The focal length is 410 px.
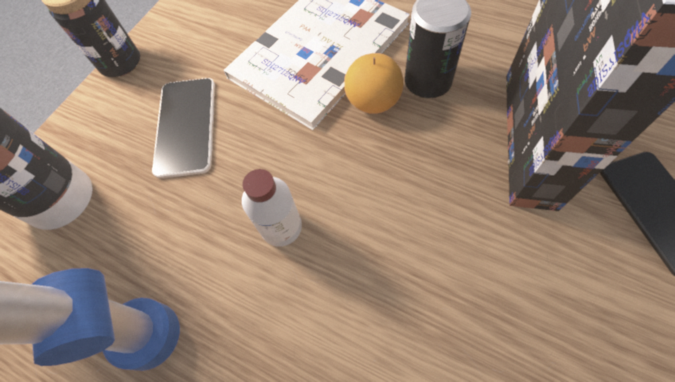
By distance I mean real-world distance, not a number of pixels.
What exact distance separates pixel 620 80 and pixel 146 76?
1.943 feet

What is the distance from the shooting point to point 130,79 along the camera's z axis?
1.999 feet

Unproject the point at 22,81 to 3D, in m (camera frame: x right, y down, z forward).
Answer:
(-1.446, -0.503, 1.867)

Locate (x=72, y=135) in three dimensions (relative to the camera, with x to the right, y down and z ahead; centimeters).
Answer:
(-37.1, -7.7, 56.9)

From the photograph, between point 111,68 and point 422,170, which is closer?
point 422,170

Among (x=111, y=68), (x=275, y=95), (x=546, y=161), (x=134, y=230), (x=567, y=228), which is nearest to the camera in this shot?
(x=546, y=161)

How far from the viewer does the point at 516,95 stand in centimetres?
49.9

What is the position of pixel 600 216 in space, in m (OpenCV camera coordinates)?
(0.302, 0.029, 0.466)

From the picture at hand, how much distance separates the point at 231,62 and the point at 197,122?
11.9cm

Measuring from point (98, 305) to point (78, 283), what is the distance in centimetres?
2.3

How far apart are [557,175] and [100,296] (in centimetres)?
42.8

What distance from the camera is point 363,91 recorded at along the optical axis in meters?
0.499

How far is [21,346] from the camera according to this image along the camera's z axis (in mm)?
445

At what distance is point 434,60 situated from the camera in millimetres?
487

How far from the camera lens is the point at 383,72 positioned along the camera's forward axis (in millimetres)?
493

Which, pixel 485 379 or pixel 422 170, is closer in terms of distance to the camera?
pixel 485 379

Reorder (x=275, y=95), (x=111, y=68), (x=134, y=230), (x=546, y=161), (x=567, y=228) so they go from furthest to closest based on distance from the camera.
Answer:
(x=111, y=68) > (x=275, y=95) > (x=134, y=230) > (x=567, y=228) > (x=546, y=161)

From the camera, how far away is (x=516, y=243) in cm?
45.9

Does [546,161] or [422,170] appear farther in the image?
[422,170]

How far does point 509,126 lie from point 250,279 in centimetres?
37.0

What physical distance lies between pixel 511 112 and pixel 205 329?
44.7 centimetres

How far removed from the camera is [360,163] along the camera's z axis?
0.518 m

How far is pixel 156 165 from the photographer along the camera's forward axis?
0.528m
